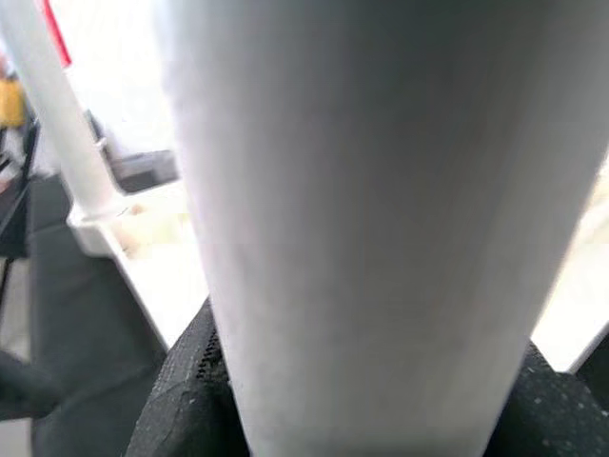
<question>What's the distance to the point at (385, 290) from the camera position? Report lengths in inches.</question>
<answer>1.9 in</answer>
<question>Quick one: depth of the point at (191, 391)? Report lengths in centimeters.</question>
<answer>6.1 cm</answer>
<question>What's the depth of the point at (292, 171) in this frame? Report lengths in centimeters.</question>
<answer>4.2 cm</answer>
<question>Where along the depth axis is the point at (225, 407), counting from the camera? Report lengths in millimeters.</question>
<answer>63 mm</answer>
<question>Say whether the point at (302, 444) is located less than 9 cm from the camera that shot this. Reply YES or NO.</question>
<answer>YES</answer>
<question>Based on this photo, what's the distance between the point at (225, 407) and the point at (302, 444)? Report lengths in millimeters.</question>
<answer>13 mm</answer>
